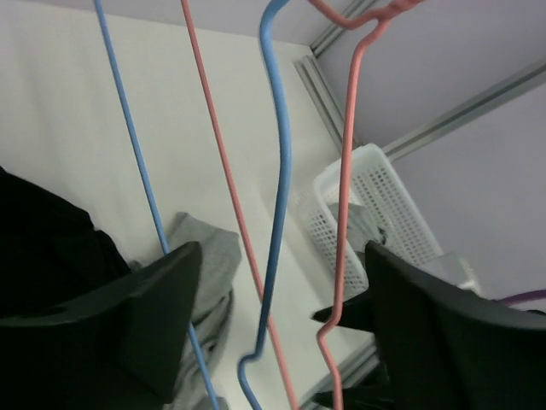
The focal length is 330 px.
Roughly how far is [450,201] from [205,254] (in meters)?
0.574

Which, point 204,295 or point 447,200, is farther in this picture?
point 447,200

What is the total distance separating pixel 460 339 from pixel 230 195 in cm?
52.0

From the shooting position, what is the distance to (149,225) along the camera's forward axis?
1.575ft

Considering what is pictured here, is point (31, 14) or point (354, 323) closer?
point (354, 323)

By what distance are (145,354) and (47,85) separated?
1.683 feet

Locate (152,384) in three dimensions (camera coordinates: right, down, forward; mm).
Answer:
(-36, 51, 94)

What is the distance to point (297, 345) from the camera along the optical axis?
0.558m

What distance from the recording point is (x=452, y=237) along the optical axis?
762 mm

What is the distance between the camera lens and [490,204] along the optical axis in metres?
0.689

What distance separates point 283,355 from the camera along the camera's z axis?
536mm

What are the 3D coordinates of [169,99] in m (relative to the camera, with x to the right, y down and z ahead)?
(-0.187, -0.183, 0.575)

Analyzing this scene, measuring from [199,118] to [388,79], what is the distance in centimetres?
47.3

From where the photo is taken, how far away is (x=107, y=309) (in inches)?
2.90

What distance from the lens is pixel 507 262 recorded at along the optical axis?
2.268 ft

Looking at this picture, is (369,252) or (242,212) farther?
(242,212)

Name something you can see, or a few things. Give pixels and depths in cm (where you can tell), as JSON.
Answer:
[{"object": "bare blue hanger", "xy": [277, 214]}, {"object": "bare pink hanger", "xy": [345, 171]}, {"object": "dark mass", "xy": [43, 257], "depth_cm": 32.3}]

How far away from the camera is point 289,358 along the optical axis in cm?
54.2
